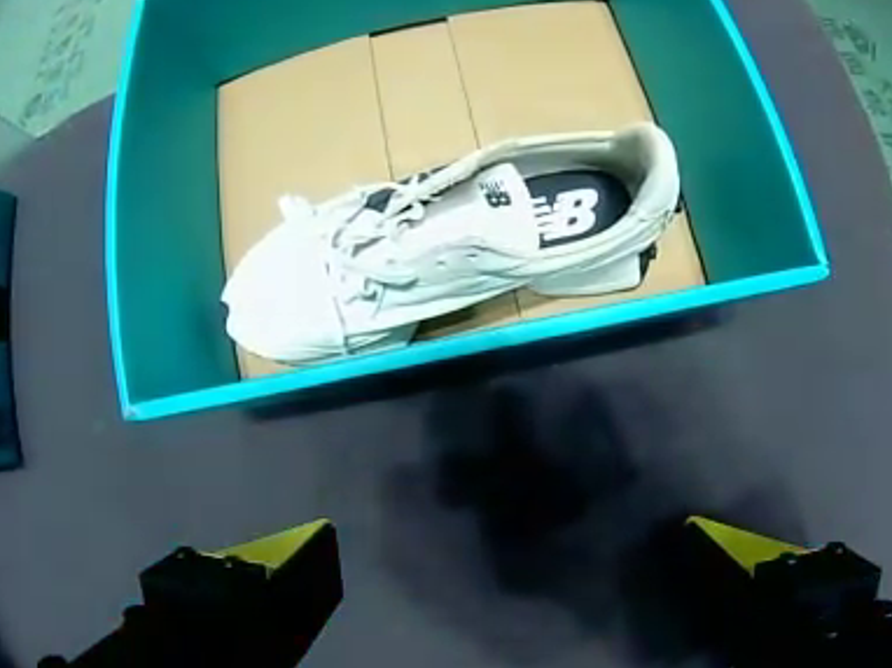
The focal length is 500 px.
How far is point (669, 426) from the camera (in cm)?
34.4
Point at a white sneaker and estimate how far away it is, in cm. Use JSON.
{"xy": [451, 246], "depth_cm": 23.0}
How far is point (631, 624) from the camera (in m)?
0.332
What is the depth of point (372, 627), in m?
0.325
